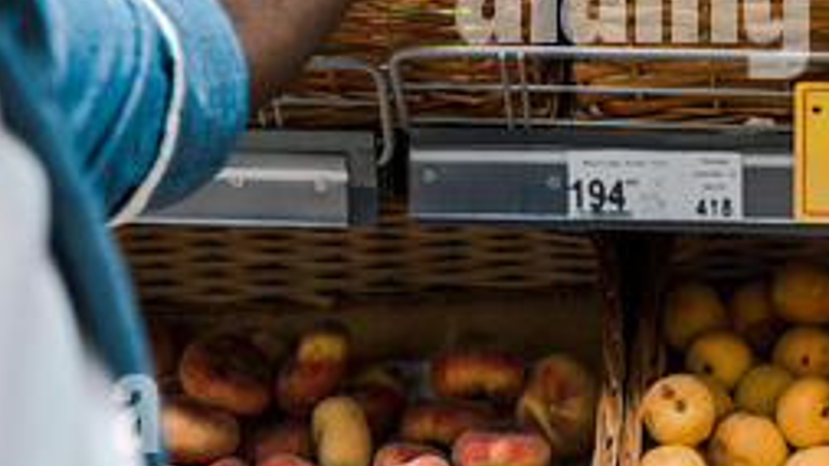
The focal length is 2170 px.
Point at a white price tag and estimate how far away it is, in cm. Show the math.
Pixel: (653, 188)
Edges: (568, 185), (742, 188)
Size in pixels = √((742 - 568)² + (188 - 185)²) = 174 px
True size ≈ 8.5 cm
Distance = focal length · true size / size in pixels = 2170 · 8.5 / 174 = 106.0 cm
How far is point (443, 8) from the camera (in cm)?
107.0
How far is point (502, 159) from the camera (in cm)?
106.9
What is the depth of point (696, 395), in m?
1.220
